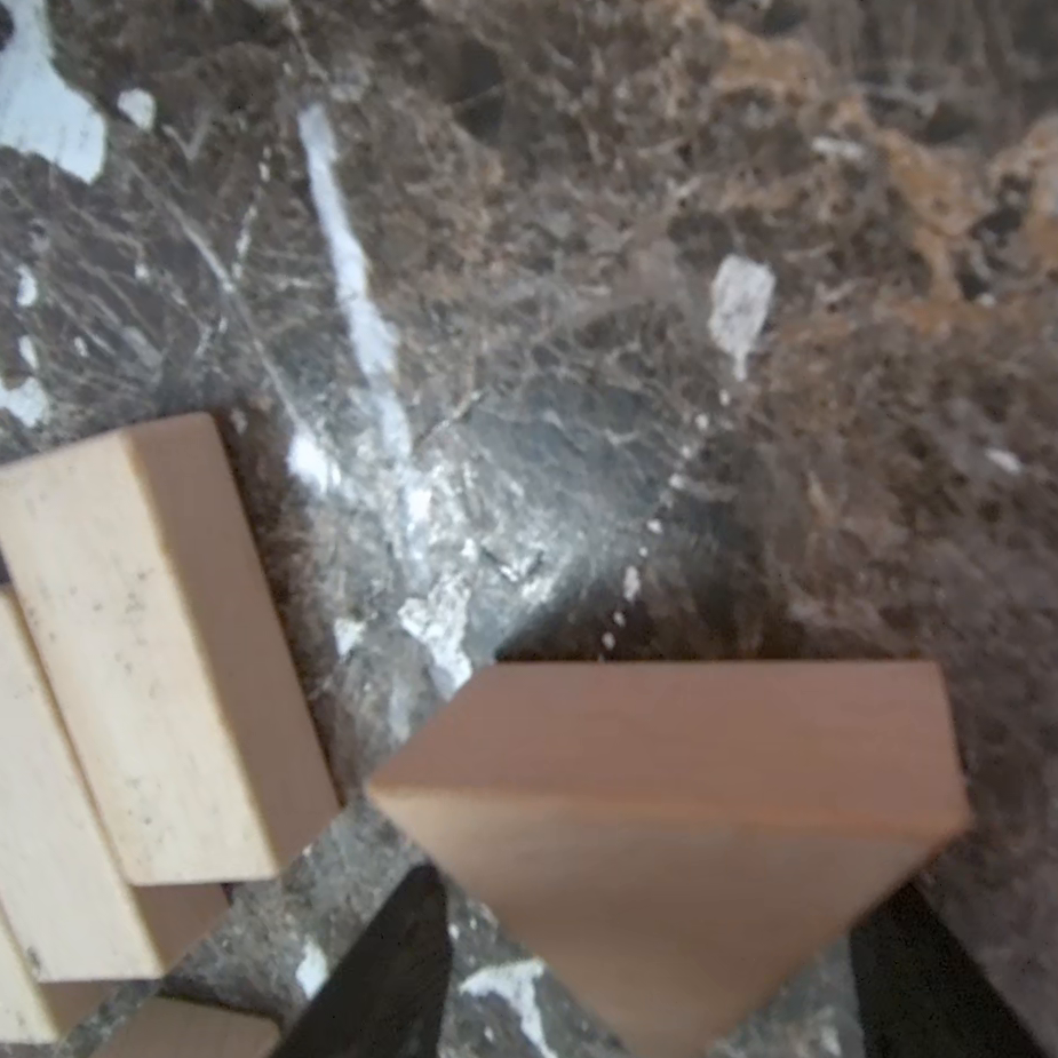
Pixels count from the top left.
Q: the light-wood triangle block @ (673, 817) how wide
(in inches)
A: Approximately 1.7 in.
